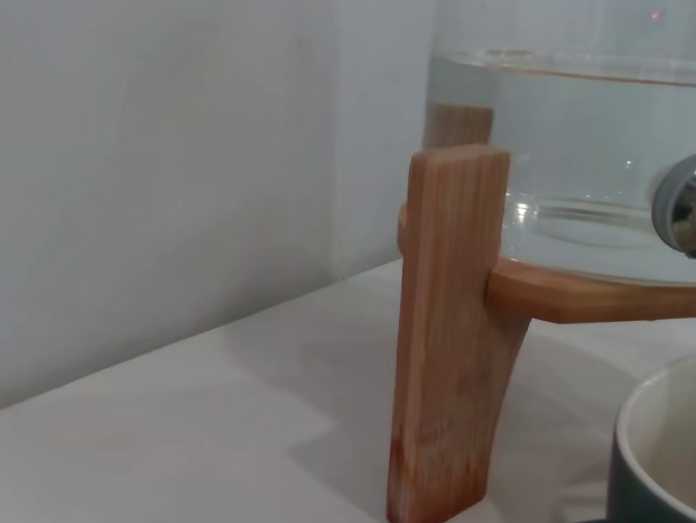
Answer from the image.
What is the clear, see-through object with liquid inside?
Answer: It is a transparent water dispenser or jar.
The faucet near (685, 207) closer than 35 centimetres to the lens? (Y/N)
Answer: Y
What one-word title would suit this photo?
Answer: Dispenser
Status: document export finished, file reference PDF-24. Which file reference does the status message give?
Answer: PDF-24
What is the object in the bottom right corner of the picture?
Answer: It is a cup with a pale rim and interior.
